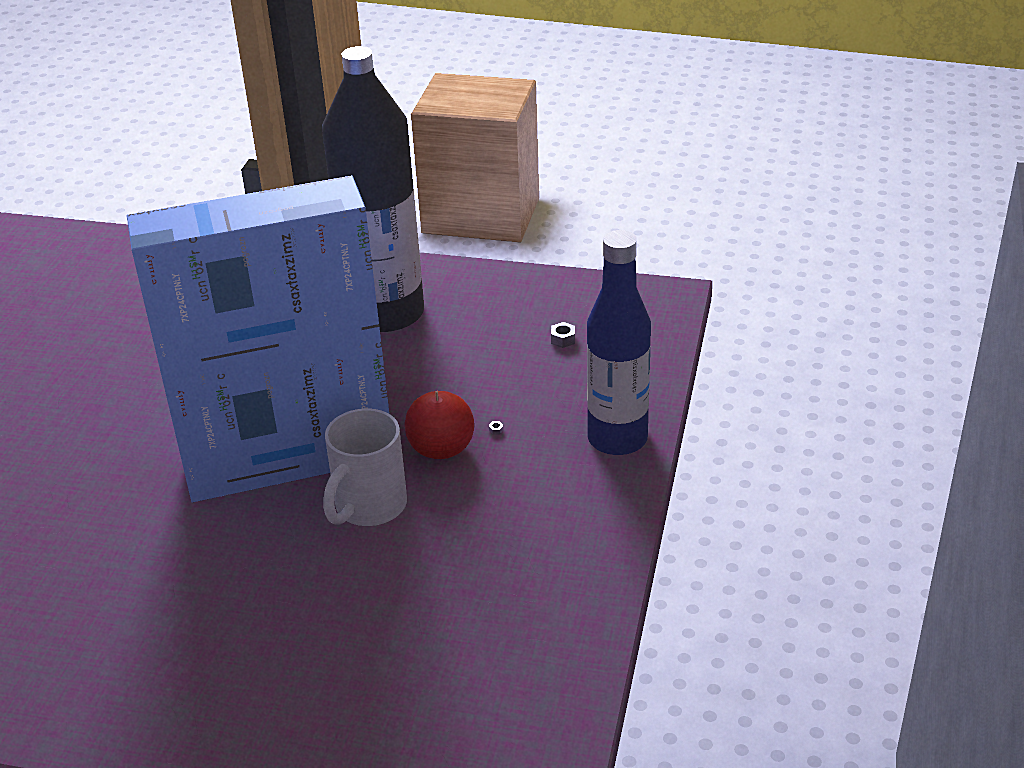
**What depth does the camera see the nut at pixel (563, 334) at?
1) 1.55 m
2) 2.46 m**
1

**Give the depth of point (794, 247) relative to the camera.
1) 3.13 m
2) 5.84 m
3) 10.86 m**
1

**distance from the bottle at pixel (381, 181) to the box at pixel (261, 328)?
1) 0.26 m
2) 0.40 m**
1

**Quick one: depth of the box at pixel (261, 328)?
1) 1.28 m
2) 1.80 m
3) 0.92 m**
1

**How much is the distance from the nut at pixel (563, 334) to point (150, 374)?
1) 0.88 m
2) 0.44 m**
2

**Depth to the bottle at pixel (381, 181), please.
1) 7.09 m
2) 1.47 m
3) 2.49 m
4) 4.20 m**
2

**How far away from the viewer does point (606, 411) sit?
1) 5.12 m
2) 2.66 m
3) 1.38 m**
3

